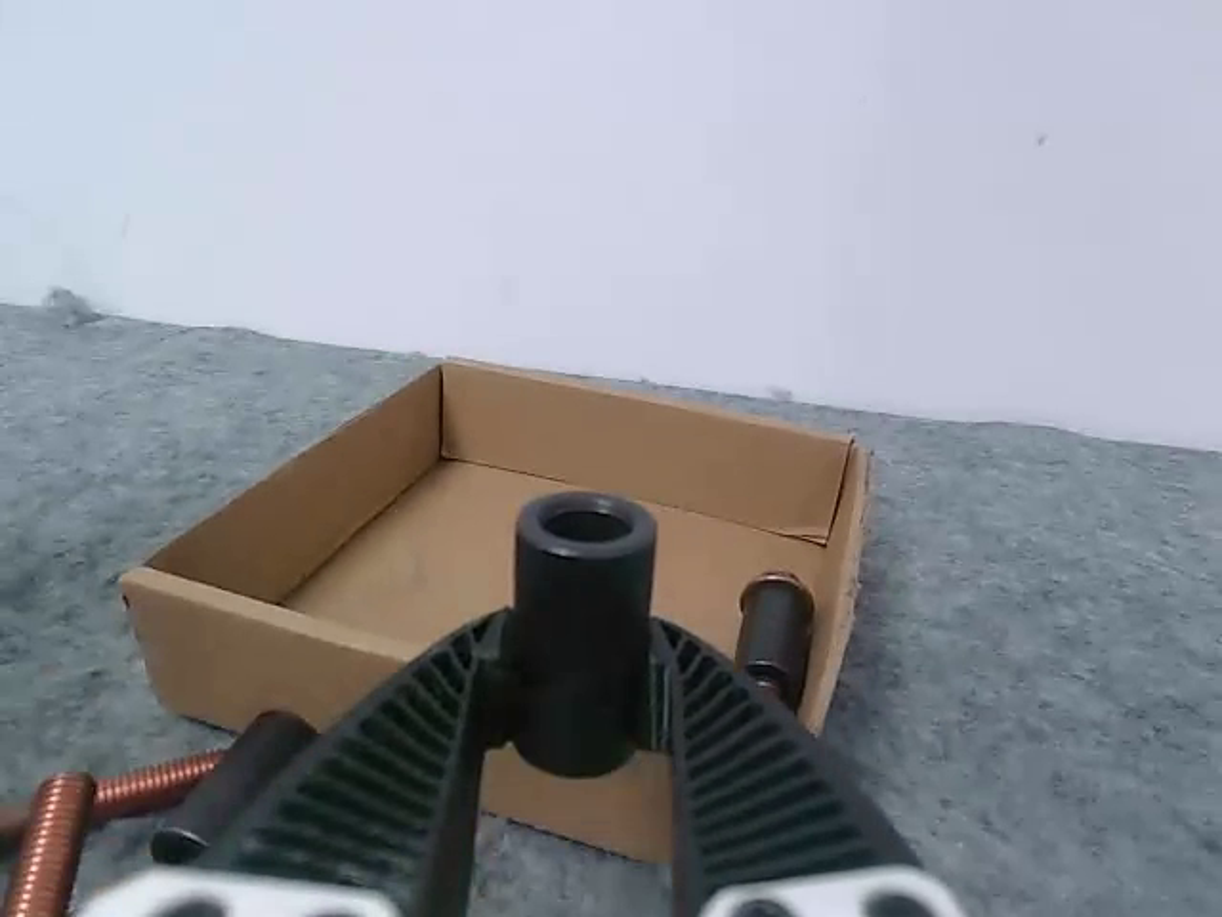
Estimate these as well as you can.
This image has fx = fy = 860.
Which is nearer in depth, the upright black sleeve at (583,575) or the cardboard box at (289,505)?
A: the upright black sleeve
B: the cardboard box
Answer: A
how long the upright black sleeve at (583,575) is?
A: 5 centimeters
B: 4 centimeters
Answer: B
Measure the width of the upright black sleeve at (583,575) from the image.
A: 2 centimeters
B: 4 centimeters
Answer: A
